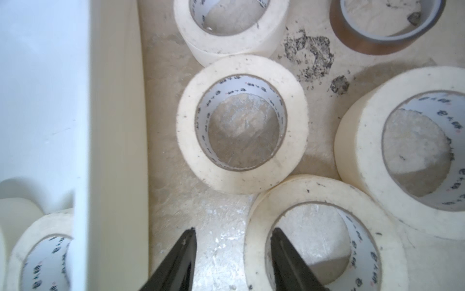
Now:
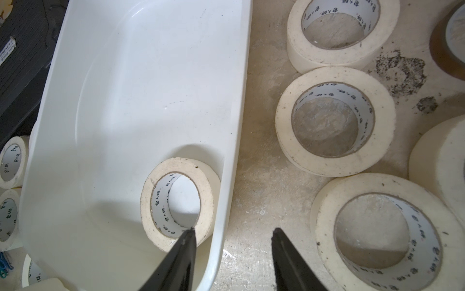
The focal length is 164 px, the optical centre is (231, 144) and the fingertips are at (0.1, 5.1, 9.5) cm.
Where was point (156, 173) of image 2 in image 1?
[24, 243]
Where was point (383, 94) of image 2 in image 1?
[290, 81]
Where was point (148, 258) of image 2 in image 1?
out of view
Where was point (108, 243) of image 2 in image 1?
out of view
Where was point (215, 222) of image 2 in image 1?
out of view
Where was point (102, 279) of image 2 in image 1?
out of view
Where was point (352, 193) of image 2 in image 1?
[277, 211]
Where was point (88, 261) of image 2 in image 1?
out of view
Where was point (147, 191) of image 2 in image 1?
[13, 274]
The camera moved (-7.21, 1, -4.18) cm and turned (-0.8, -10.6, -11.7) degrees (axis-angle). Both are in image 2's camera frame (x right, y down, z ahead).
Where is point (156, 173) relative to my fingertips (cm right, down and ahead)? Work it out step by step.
Same point in image 1: (24, 243)
Lens distortion: small
With the camera's turn undone = (24, 243) rotated by (0.8, 10.6, 11.7) degrees = (78, 189)
Shift in x = 78 - 156 = -78 px
Pixels from centre = 78 - 231 = -153 px
Depth = (focal length · move right - pixels from centre · move ahead) / shift = (164 · (-7.21) - (-153) · (-4.18)) / (-78) = (-1182.44 - 639.54) / (-78) = -1821.98 / (-78) = 23.4 cm
Right of the camera ≈ -10.7 cm
Down from the camera ≈ 3.8 cm
Offset = (right, down, depth) - fingertips = (-10.7, 3.8, 23.4) - (0.1, 5.1, 9.5) = (-10.8, -1.3, 13.9) cm
Would closing now pinch that exact spot? no
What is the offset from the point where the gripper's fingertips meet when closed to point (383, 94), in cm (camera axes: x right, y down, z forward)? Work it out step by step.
Same point in image 1: (290, 81)
Lens distortion: small
With the camera's turn undone = (290, 81) rotated by (0.8, 10.6, 11.7) degrees = (341, 90)
Shift in x = 341 - 383 = -42 px
Pixels from centre = 341 - 231 = 110 px
Depth = (focal length · move right - pixels from centre · move ahead) / shift = (164 · (-7.21) - 110 · (-4.18)) / (-42) = (-1182.44 - (-459.8)) / (-42) = -722.64 / (-42) = 17.2 cm
Right of the camera ≈ 16.1 cm
Down from the camera ≈ -4.9 cm
Offset = (right, down, depth) - fingertips = (16.1, -4.9, 17.2) - (0.1, 5.1, 9.5) = (16.0, -10.0, 7.7) cm
Would closing now pinch that exact spot? no
